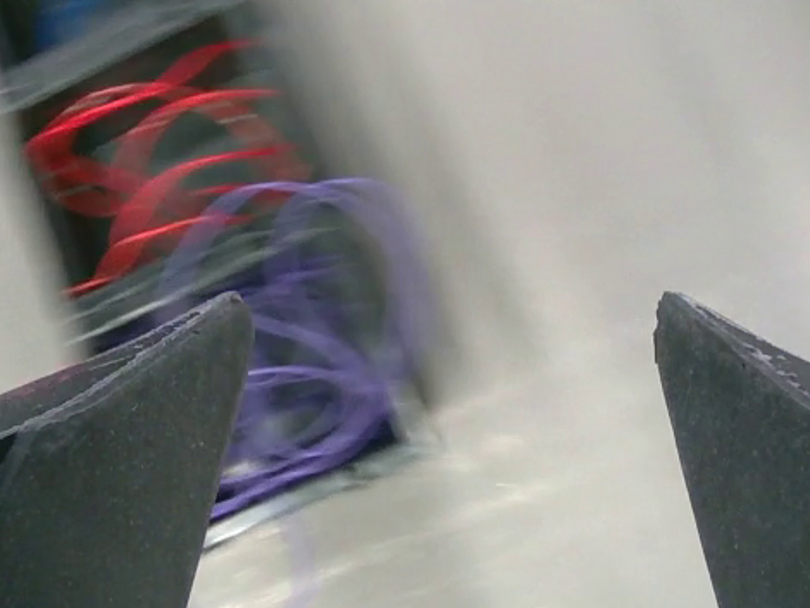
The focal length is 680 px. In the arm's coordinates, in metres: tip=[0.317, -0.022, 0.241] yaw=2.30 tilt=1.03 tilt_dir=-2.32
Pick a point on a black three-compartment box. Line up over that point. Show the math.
Black three-compartment box: at (161, 33)
Where the gripper would land: (517, 313)
Gap right in the picture ≈ -0.166 m
Gap up in the picture ≈ 0.132 m
Picture right, in the arm's axes = (cos(yaw), sin(yaw)) = (cos(2.30), sin(2.30)) = (-0.666, 0.746)
Picture up, in the arm's axes = (-sin(yaw), cos(yaw)) = (-0.746, -0.666)
Move = gap right × picture right + gap up × picture up = -0.166 × (-0.666, 0.746) + 0.132 × (-0.746, -0.666) = (0.012, -0.212) m
Target = tip + move = (0.317, -0.022) + (0.012, -0.212) = (0.329, -0.234) m
Distance to move = √(0.012² + (-0.212)²) = 0.212 m
Lined up to begin with (within 0.02 m)? 0.212 ≥ 0.02, so no
